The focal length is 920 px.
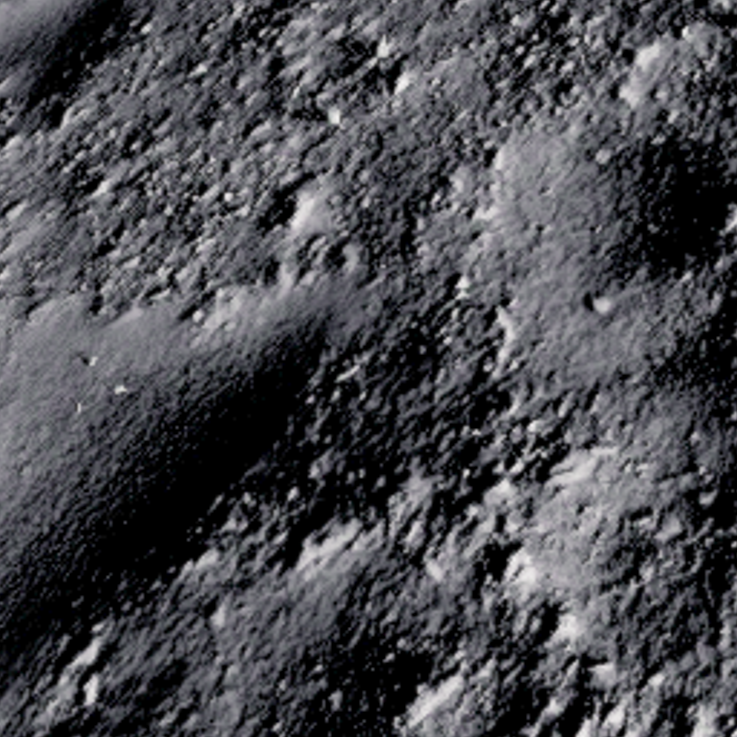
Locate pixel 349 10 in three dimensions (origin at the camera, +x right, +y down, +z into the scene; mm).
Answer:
(-84, -1278, 3319)

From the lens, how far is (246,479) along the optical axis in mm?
2215

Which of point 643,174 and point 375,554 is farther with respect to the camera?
point 643,174

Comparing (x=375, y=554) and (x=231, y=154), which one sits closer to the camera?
(x=375, y=554)

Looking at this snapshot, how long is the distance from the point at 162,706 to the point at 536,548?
2.81ft

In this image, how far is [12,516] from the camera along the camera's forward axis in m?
2.38

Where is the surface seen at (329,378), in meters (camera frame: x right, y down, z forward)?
(-0.11, 0.03, 2.32)

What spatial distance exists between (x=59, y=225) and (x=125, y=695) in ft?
5.74

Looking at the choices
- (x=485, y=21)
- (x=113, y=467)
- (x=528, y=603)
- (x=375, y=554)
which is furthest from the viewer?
(x=485, y=21)

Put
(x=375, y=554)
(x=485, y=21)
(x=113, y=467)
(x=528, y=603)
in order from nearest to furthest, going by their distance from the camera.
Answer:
(x=528, y=603) < (x=375, y=554) < (x=113, y=467) < (x=485, y=21)

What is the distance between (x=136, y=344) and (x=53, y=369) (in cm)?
28

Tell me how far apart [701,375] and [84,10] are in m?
3.25

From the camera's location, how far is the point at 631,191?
2.38 m

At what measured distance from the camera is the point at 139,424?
244 cm

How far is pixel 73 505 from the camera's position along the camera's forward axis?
7.68ft

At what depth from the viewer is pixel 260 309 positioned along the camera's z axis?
255 cm

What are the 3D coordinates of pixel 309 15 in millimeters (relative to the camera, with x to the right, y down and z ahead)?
(-233, -1288, 3384)

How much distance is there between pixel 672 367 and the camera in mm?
2040

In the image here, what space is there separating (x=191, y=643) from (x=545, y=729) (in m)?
0.77

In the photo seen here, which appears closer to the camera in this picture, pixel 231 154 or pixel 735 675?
pixel 735 675

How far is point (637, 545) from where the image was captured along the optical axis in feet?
6.01

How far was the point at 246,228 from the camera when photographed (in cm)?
278

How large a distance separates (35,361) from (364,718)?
1.55 metres
